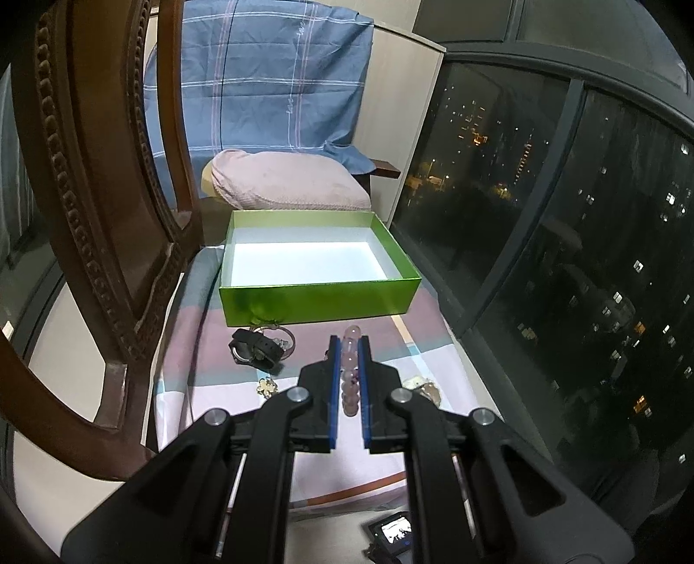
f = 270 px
camera range to the blue checked sheet seen at (260, 87): 82 centimeters.
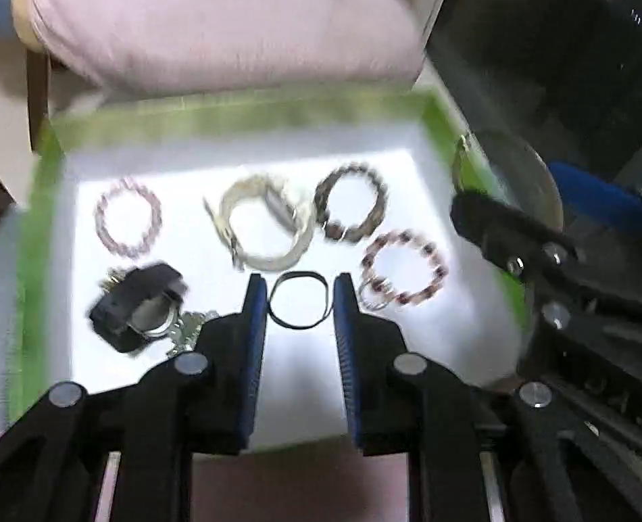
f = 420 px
camera range to the white strap seen at (263, 228): 28 centimeters.
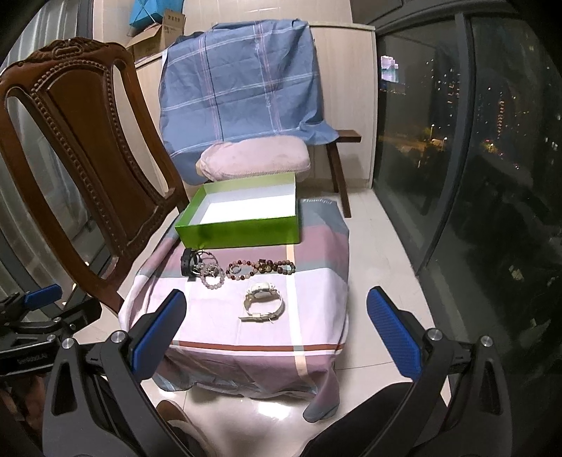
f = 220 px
camera range to the green box seen at (242, 230): 45 centimeters.
